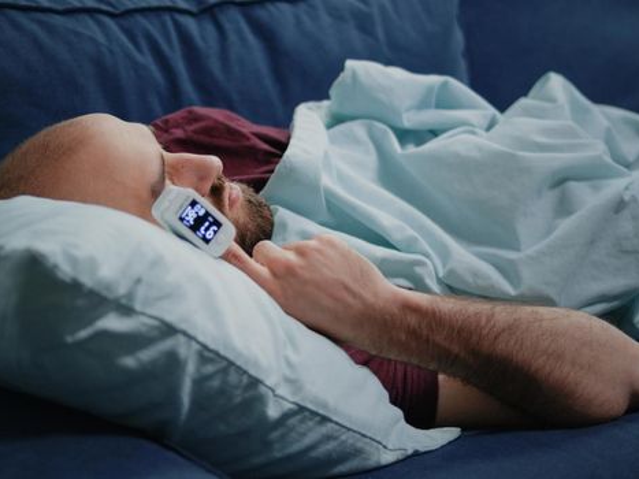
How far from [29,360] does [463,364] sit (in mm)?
445

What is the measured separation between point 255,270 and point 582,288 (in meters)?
0.50

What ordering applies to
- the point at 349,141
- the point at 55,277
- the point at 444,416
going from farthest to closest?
the point at 349,141 → the point at 444,416 → the point at 55,277

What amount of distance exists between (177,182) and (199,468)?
0.45 meters

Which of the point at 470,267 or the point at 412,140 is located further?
the point at 412,140

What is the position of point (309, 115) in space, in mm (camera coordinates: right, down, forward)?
(-14, -182, 1308)

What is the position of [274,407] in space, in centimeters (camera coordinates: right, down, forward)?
(-3, 13, 68)

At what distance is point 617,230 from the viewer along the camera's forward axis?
3.94 ft

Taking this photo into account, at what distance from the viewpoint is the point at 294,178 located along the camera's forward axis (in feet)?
3.75

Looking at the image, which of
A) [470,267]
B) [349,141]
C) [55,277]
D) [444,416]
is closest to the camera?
[55,277]

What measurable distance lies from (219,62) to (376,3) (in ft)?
1.19

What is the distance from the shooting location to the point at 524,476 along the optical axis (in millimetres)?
780

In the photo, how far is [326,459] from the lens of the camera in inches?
29.1

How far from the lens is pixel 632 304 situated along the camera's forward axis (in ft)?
4.01

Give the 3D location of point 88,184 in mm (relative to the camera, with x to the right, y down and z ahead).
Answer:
(-229, -55, 876)

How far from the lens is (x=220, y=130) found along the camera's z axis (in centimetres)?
125

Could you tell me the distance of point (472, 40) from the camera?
190 cm

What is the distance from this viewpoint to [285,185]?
1147 mm

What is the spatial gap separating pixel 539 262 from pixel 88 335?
0.70 meters

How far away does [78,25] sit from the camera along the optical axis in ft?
4.03

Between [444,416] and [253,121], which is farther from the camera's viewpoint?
[253,121]

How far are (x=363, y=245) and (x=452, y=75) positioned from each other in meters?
0.69

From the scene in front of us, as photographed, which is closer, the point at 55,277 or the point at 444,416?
the point at 55,277
